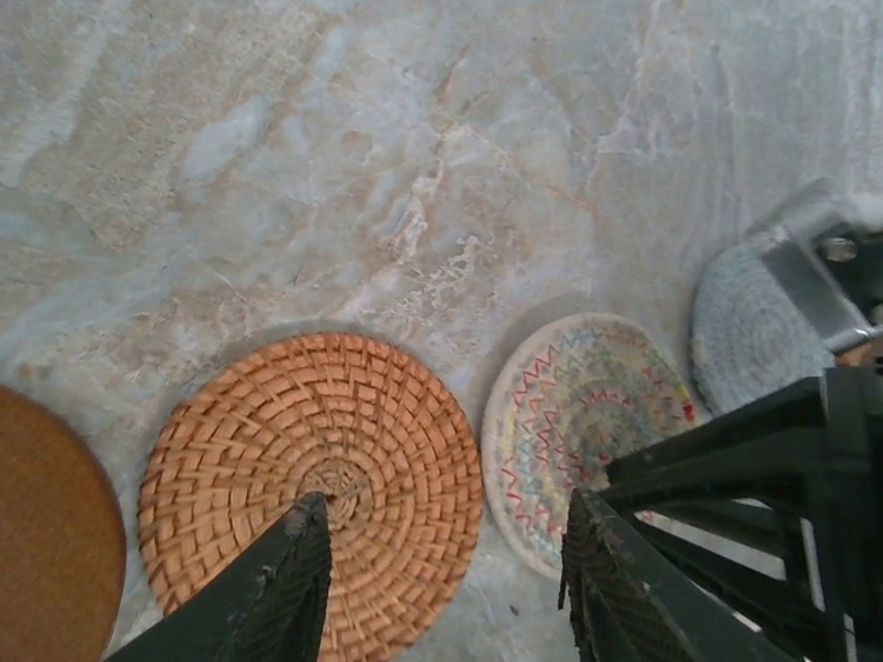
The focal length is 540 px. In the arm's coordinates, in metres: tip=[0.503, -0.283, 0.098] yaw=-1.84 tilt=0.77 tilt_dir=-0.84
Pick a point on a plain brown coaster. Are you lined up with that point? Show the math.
Plain brown coaster: at (50, 538)
Where the gripper would land, going straight down: (323, 474)
Gap right in the picture ≈ -0.069 m
Gap up in the picture ≈ -0.012 m
Picture right, in the arm's axes = (cos(yaw), sin(yaw)) = (cos(-1.84), sin(-1.84)) = (-0.266, -0.964)
Picture up, in the arm's axes = (-sin(yaw), cos(yaw)) = (0.964, -0.266)
Move = gap right × picture right + gap up × picture up = -0.069 × (-0.266, -0.964) + (-0.012) × (0.964, -0.266) = (0.007, 0.070) m
New position = tip + move = (0.503, -0.283) + (0.007, 0.070) = (0.510, -0.213) m
Length of the move = √(0.007² + 0.070²) = 0.070 m
Lined up (within 0.02 m)? 0.070 ≥ 0.02, so no
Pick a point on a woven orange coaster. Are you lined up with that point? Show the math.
Woven orange coaster: at (311, 476)
Where the gripper would land, going straight down: (323, 474)
Gap right in the picture ≈ -0.004 m
Gap up in the picture ≈ -0.001 m
Picture right, in the arm's axes = (cos(yaw), sin(yaw)) = (cos(-1.84), sin(-1.84)) = (-0.266, -0.964)
Picture up, in the arm's axes = (-sin(yaw), cos(yaw)) = (0.964, -0.266)
Move = gap right × picture right + gap up × picture up = -0.004 × (-0.266, -0.964) + (-0.001) × (0.964, -0.266) = (0.000, 0.004) m
New position = tip + move = (0.503, -0.283) + (0.000, 0.004) = (0.503, -0.279) m
Length of the move = √(0.000² + 0.004²) = 0.004 m
Lined up (within 0.02 m)? 0.004 < 0.02, so yes
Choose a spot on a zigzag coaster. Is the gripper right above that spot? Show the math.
Zigzag coaster: at (585, 428)
Where the gripper would land, going straight down: (323, 474)
Gap right in the picture ≈ 0.103 m
Gap up in the picture ≈ 0.012 m
Picture right, in the arm's axes = (cos(yaw), sin(yaw)) = (cos(-1.84), sin(-1.84)) = (-0.266, -0.964)
Picture up, in the arm's axes = (-sin(yaw), cos(yaw)) = (0.964, -0.266)
Move = gap right × picture right + gap up × picture up = 0.103 × (-0.266, -0.964) + 0.012 × (0.964, -0.266) = (-0.016, -0.102) m
New position = tip + move = (0.503, -0.283) + (-0.016, -0.102) = (0.487, -0.385) m
Length of the move = √((-0.016)² + (-0.102)²) = 0.103 m
Lined up (within 0.02 m)? 0.103 ≥ 0.02, so no
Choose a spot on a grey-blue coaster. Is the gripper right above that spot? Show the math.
Grey-blue coaster: at (745, 324)
Where the gripper would land, going straight down: (323, 474)
Gap right in the picture ≈ 0.205 m
Gap up in the picture ≈ 0.060 m
Picture right, in the arm's axes = (cos(yaw), sin(yaw)) = (cos(-1.84), sin(-1.84)) = (-0.266, -0.964)
Picture up, in the arm's axes = (-sin(yaw), cos(yaw)) = (0.964, -0.266)
Move = gap right × picture right + gap up × picture up = 0.205 × (-0.266, -0.964) + 0.060 × (0.964, -0.266) = (0.003, -0.214) m
New position = tip + move = (0.503, -0.283) + (0.003, -0.214) = (0.506, -0.497) m
Length of the move = √(0.003² + (-0.214)²) = 0.214 m
Lined up (within 0.02 m)? 0.214 ≥ 0.02, so no
